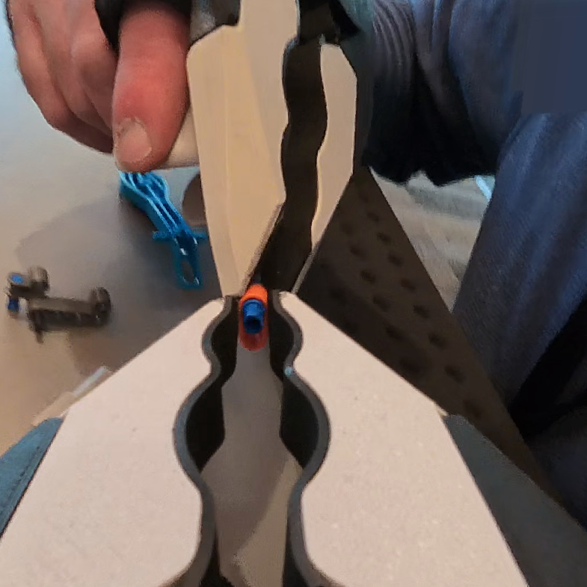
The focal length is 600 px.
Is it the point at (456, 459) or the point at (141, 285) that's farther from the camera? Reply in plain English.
My answer is the point at (141, 285).
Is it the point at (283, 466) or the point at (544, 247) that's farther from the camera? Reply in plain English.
My answer is the point at (544, 247).
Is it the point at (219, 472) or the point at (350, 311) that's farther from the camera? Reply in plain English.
My answer is the point at (350, 311).
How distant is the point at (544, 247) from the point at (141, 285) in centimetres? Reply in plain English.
About 18.5 cm.
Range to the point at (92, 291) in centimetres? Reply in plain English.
25.0 cm or so.
